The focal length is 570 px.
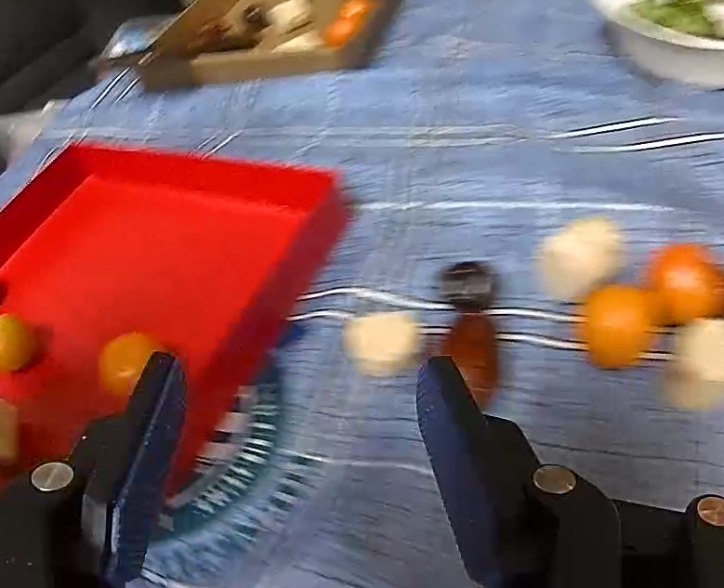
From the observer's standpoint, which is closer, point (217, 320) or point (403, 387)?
point (403, 387)

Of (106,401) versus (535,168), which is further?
(535,168)

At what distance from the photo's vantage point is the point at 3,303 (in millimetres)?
322

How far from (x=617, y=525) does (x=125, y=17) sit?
137.6 cm

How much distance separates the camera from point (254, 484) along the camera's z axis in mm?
223

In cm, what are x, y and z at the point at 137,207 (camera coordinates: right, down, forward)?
(-15.3, -5.7, 36.4)

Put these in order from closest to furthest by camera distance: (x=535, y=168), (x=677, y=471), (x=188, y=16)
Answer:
(x=677, y=471)
(x=535, y=168)
(x=188, y=16)

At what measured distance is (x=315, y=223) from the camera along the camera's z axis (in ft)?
0.928

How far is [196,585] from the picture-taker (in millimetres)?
193

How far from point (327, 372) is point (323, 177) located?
0.107 meters

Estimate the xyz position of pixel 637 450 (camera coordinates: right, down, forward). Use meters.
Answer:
(0.109, 0.064, 0.202)

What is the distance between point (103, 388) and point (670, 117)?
1.206 feet

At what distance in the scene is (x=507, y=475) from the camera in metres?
0.089

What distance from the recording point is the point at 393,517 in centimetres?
20.4

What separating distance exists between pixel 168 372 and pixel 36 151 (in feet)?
1.459

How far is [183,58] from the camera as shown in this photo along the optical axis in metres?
0.425

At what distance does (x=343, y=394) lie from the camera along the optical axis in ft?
0.803

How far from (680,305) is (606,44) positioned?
0.975ft

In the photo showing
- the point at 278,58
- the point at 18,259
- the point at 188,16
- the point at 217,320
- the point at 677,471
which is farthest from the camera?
the point at 188,16

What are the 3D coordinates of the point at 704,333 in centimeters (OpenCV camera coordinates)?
(13.9, 2.0, 20.1)

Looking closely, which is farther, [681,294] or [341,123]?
[341,123]

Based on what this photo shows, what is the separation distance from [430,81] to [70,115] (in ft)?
1.087

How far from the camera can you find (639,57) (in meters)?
0.351
